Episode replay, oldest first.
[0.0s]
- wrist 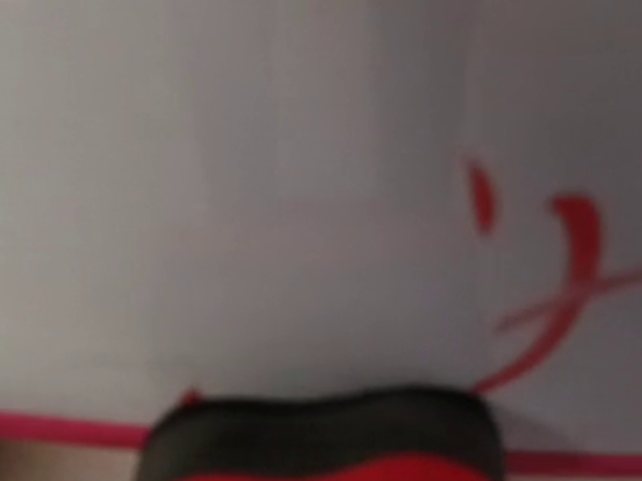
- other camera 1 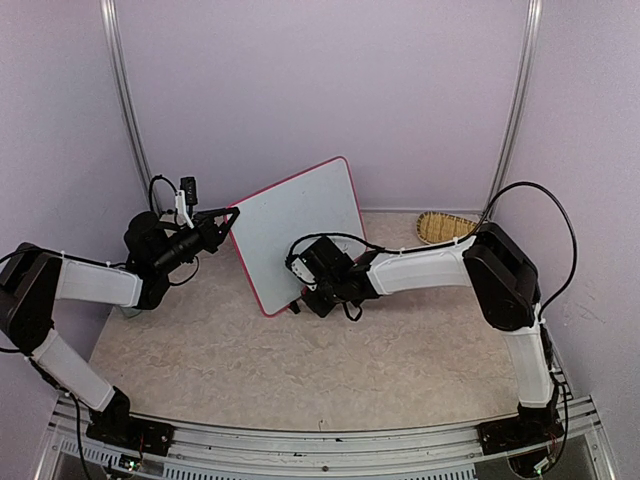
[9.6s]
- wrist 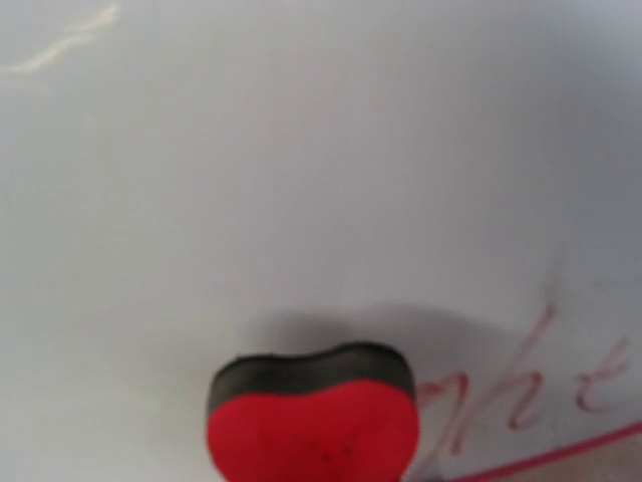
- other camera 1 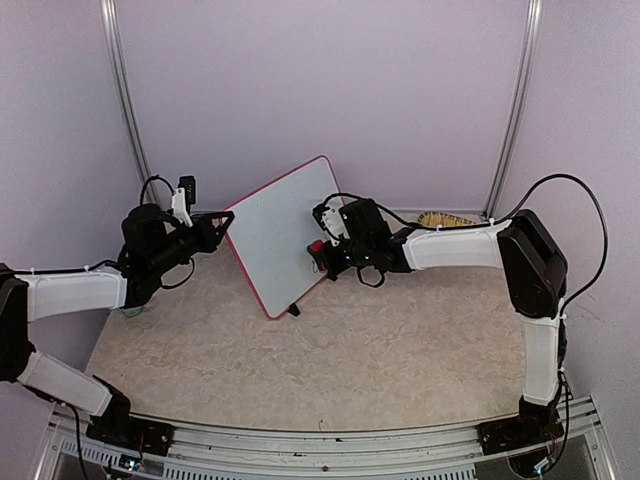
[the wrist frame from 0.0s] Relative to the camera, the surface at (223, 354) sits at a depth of eighty-six millimetres.
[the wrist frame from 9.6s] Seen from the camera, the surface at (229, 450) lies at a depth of eighty millimetres.
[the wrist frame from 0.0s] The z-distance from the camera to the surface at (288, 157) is sixty-eight millimetres.
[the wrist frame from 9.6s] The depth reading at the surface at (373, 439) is eighty-one millimetres.
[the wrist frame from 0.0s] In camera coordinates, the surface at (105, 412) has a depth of ninety-eight millimetres.
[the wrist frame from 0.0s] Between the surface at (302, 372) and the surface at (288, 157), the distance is twenty-seven millimetres.
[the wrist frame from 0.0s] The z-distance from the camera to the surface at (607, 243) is seventy-four millimetres.
